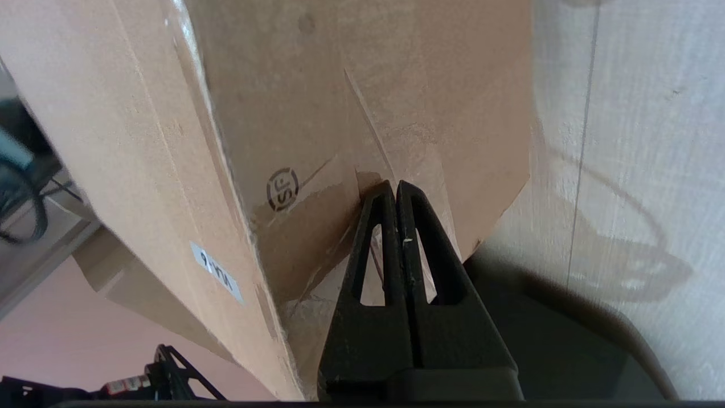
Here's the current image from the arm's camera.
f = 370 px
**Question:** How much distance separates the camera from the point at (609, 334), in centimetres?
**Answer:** Roughly 40.8 cm

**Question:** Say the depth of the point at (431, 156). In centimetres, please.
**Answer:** Roughly 16.3 cm

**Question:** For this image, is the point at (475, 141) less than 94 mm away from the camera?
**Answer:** No

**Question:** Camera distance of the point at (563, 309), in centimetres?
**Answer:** Roughly 43.3 cm

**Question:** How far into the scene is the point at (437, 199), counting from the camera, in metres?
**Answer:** Roughly 0.173 m

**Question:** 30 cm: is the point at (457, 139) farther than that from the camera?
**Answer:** No

